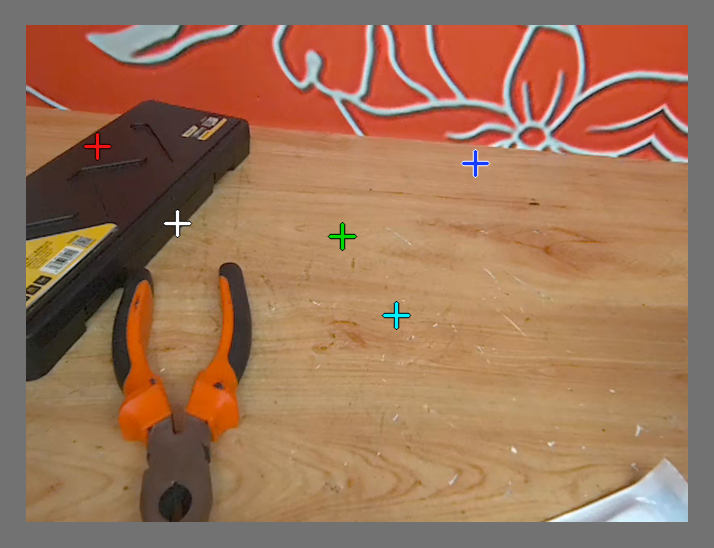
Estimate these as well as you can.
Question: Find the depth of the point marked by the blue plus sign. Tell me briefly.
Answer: 45.4 centimetres, roughly.

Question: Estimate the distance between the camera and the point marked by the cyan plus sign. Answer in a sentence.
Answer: It's roughly 29.6 centimetres from the lens.

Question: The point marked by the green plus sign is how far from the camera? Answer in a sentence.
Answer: It's 35.2 centimetres away.

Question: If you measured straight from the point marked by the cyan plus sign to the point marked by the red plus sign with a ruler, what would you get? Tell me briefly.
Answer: Roughly 23.0 centimetres.

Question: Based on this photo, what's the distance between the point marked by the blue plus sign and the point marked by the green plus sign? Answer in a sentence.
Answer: I'd say 16.0 centimetres.

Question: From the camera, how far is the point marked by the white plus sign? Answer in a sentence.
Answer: The point marked by the white plus sign sits about 33.9 centimetres away.

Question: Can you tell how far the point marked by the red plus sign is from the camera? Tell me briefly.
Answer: Looks like 36.5 centimetres.

